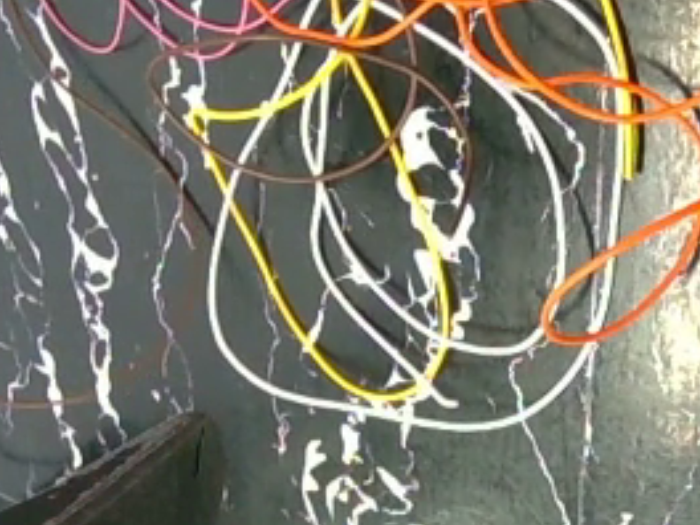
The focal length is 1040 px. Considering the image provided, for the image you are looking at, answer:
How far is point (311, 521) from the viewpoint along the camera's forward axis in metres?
0.372

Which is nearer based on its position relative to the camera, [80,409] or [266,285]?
[266,285]

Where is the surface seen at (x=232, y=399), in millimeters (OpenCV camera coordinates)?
(-41, 49, 379)

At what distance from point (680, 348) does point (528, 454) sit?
0.206 feet

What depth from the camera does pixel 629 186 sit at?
257mm

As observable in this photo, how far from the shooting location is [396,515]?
0.344m

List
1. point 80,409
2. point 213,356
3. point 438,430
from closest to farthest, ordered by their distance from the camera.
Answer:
point 438,430 < point 213,356 < point 80,409

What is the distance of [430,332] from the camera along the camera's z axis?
0.309 meters

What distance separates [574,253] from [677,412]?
0.166 ft

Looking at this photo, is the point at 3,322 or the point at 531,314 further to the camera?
the point at 3,322

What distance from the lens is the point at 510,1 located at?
25.8 centimetres

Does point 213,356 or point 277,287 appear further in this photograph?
point 213,356

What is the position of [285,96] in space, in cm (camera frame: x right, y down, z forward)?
(-1.7, -4.6, 29.7)

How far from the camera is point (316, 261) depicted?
334 millimetres

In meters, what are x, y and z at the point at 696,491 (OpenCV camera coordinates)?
(0.093, 0.062, 0.269)

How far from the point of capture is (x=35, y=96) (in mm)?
399

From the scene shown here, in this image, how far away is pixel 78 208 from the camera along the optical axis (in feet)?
1.323

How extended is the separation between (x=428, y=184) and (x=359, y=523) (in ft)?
0.418

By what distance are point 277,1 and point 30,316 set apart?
0.640 feet

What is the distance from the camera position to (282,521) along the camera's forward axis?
382 millimetres

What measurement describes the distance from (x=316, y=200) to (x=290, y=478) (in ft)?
0.348

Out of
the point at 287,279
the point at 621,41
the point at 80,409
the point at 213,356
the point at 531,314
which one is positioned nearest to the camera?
the point at 621,41

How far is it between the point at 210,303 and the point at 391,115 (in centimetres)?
10.9
